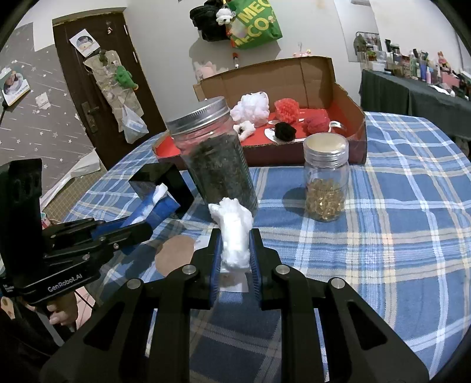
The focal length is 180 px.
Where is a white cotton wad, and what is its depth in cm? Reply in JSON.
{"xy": [252, 108], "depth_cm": 35.4}
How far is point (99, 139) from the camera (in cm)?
106.0
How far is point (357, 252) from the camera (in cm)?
12.5
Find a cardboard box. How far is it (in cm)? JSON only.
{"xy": [306, 80], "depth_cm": 36.0}
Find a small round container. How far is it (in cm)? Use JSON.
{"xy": [326, 150], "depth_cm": 12.5}
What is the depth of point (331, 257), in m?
0.13
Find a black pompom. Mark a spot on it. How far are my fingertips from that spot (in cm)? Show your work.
Where the fingertips would meet: pixel (235, 238), depth ≈ 12.9 cm
Black pompom: pixel (285, 132), depth ≈ 29.2 cm
Forward = object depth - fingertip depth = 29.2 - 12.9 = 16.3 cm
Right of the fingertips ≈ 8.6 cm
Down from the fingertips ≈ -13.1 cm
Straight-line distance = √(forward² + right² + down²) = √(16.3² + 8.6² + (-13.1)²) = 22.6 cm
